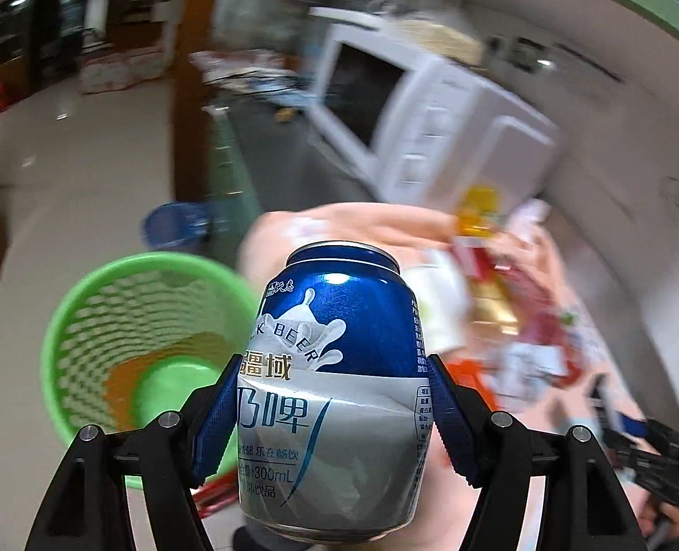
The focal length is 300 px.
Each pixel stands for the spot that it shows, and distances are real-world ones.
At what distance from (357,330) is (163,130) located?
2.540m

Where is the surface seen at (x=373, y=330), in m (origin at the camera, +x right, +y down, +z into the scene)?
(0.012, 0.019, 0.104)

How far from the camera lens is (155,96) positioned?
233.3 centimetres

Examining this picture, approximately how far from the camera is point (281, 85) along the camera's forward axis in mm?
627

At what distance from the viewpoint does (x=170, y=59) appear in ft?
8.621

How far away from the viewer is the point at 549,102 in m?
0.442

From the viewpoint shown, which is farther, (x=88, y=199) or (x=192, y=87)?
(x=88, y=199)

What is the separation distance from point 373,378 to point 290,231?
271 millimetres

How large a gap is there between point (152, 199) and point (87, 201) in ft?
1.419

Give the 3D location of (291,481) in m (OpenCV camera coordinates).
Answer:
(-0.015, 0.064, 0.077)

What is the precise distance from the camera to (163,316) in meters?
0.383

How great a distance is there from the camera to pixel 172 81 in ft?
2.306

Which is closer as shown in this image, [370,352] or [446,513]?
[370,352]

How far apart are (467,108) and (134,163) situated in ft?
6.589

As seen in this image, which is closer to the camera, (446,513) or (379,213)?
(446,513)

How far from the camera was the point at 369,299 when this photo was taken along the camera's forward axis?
109 millimetres

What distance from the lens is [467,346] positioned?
29.1 cm

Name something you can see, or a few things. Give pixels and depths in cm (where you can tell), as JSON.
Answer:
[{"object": "green plastic mesh basket", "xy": [89, 318]}, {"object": "dented blue-and-silver metal drink can", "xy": [341, 385], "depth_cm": 9.6}]
